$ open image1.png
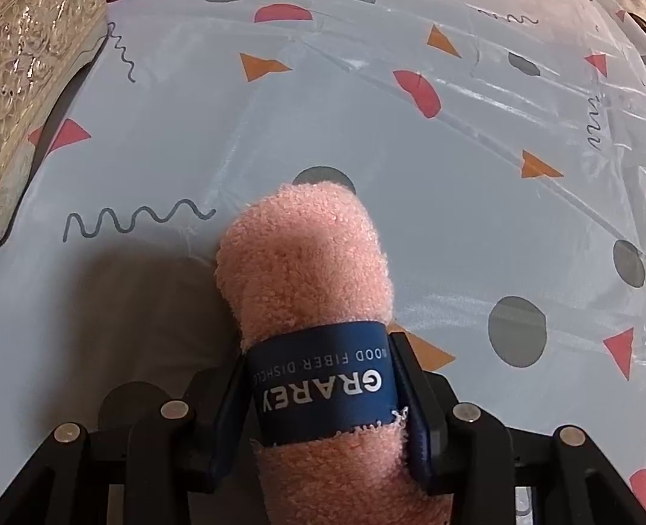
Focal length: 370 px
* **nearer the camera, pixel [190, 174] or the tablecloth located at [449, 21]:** pixel [190, 174]
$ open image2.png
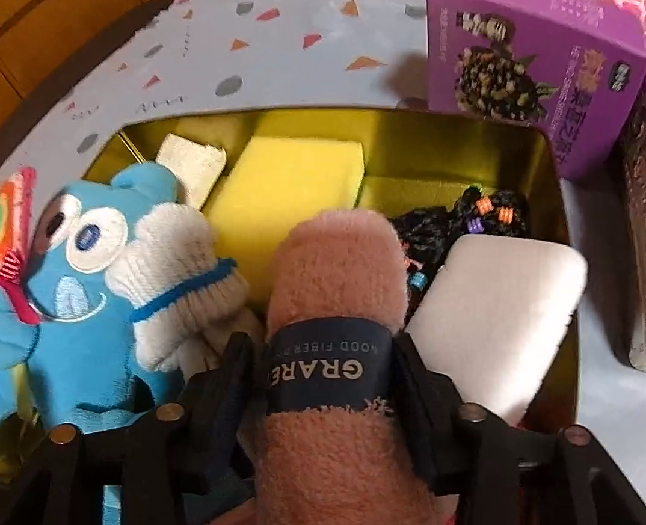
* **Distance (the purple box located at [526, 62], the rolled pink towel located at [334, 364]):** 16.3 centimetres
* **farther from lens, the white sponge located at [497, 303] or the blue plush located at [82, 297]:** the blue plush
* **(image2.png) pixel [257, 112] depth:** 19.4 centimetres
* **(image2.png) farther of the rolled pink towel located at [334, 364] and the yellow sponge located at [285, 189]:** the yellow sponge
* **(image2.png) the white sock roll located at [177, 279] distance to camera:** 12.0 centimetres
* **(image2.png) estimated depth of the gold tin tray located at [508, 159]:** 16.7 centimetres
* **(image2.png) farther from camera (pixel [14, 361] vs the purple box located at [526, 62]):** the purple box located at [526, 62]
